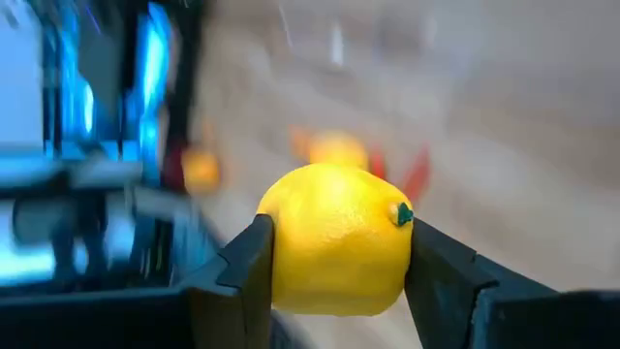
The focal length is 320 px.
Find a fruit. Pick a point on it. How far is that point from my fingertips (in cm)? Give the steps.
Where the fingertips would meet: at (347, 229), depth ≈ 10.9 cm
Fruit: at (341, 213), depth ≈ 8.9 cm
Forward = object depth - fingertip depth = 8.9 - 10.9 = -2.0 cm
Right of the fingertips ≈ -0.4 cm
Down from the fingertips ≈ -0.8 cm
Distance = √(forward² + right² + down²) = √((-2.0)² + (-0.4)² + (-0.8)²) = 2.2 cm
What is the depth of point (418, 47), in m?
0.302
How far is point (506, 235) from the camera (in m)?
0.249
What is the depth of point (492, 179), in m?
0.257
